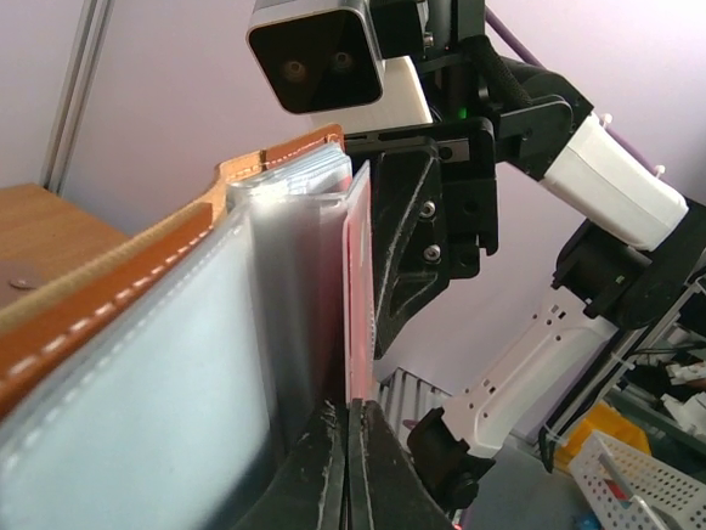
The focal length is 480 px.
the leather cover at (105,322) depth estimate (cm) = 5.7
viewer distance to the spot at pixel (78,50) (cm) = 75.7
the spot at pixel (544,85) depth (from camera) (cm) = 27.5
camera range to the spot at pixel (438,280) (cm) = 19.8
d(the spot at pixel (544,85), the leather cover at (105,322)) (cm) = 28.2
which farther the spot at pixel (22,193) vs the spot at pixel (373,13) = spot at pixel (22,193)
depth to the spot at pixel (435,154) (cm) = 17.9
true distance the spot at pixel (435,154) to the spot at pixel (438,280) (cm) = 5.2
